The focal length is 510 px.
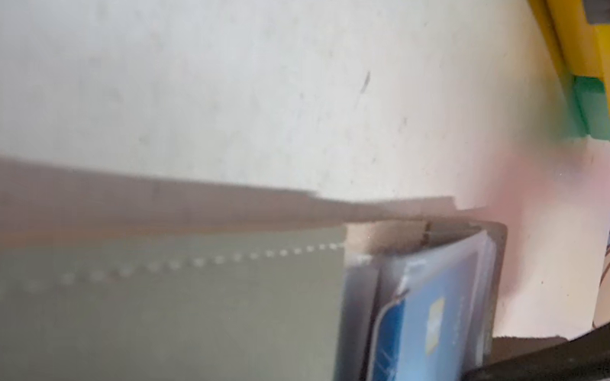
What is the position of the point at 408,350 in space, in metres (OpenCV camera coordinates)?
(0.020, 0.029, 0.095)

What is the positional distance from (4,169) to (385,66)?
0.062 meters

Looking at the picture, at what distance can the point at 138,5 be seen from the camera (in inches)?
1.98

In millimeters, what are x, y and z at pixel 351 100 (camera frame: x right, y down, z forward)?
(8, -13, 81)

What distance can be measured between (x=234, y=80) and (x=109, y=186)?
0.018m

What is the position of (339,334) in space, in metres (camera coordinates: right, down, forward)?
(0.006, 0.023, 0.085)

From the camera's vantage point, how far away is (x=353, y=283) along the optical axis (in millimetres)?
87

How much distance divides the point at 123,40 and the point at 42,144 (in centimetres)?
1.2

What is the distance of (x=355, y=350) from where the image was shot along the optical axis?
0.089 metres

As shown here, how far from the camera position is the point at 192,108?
0.186 ft

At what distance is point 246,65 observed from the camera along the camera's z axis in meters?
0.062

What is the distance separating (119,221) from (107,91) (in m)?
0.012

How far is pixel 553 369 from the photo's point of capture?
0.435 ft

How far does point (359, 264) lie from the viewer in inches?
3.51

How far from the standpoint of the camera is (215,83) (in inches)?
2.31

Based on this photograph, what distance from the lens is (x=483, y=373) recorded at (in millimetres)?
137
